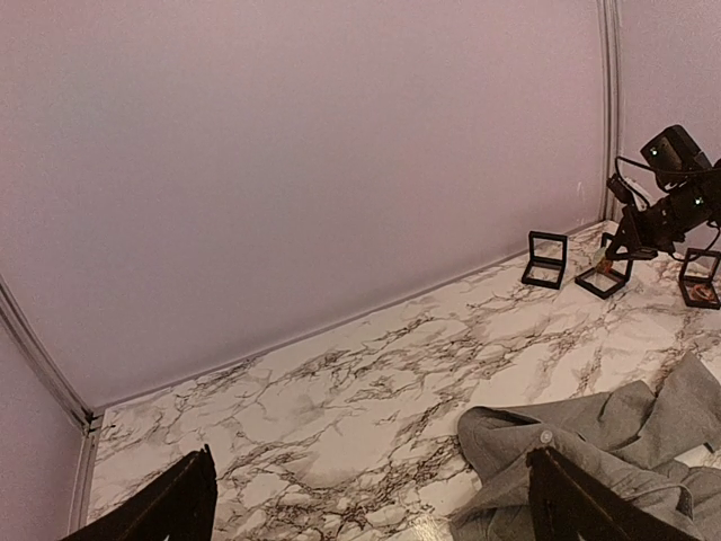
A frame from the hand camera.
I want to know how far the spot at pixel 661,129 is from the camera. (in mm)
578
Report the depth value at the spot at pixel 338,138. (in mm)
520
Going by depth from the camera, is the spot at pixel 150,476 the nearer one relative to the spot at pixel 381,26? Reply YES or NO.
YES
